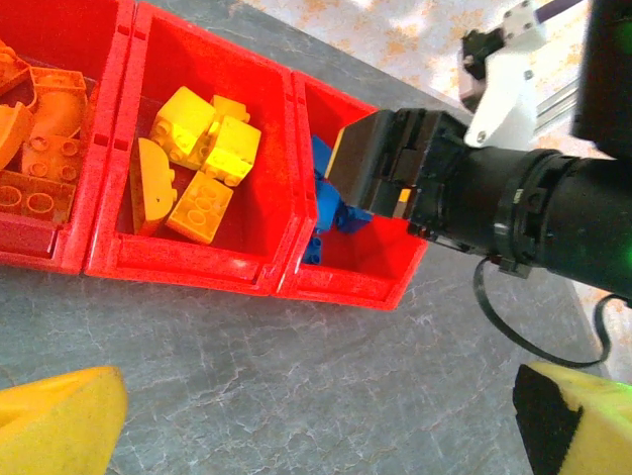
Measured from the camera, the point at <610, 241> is 6.2in away.
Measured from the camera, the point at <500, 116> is 8.5in away.
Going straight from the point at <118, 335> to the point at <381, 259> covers 8.6in.
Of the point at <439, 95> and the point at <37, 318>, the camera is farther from the point at <439, 95>.
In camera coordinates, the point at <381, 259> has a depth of 14.1in.
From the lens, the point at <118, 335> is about 9.7in away.
